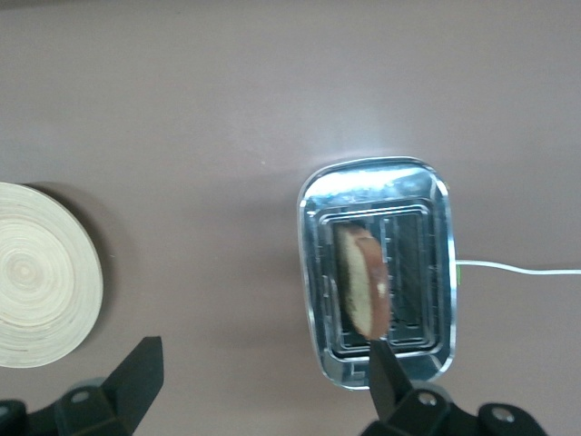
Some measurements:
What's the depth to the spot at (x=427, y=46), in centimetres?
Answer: The camera is 49.3 cm from the spot at (x=427, y=46).
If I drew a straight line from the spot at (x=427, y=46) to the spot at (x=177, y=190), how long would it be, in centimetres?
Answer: Roughly 42.4 cm.
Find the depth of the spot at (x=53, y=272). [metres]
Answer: About 0.575 m from the camera.
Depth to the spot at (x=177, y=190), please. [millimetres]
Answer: I'd estimate 549 mm.
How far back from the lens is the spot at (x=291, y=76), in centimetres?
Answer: Approximately 51.2 cm.
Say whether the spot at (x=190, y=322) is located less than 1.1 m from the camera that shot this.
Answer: Yep
